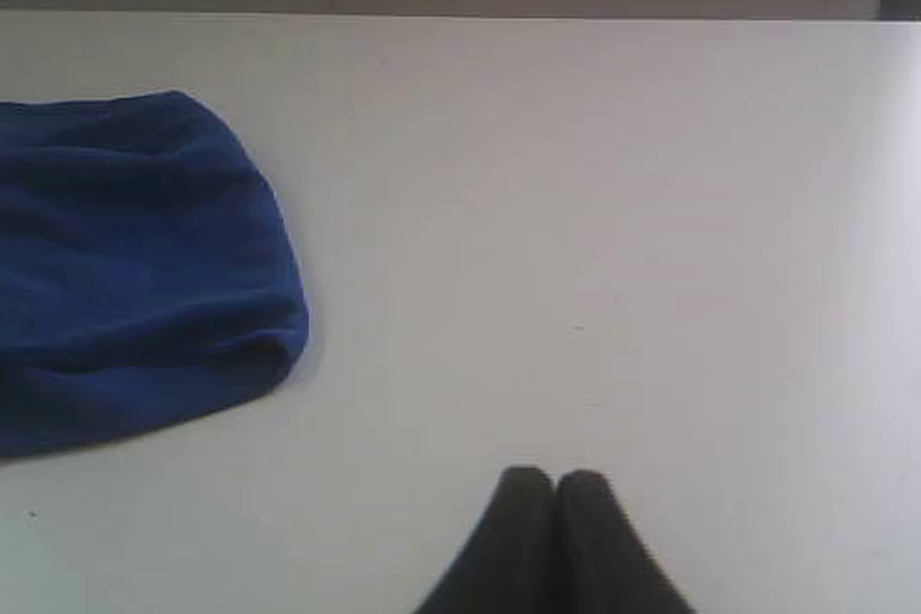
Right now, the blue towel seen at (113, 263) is 367mm from the gripper tips.
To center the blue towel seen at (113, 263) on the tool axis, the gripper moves 198mm to the left and 61mm down.
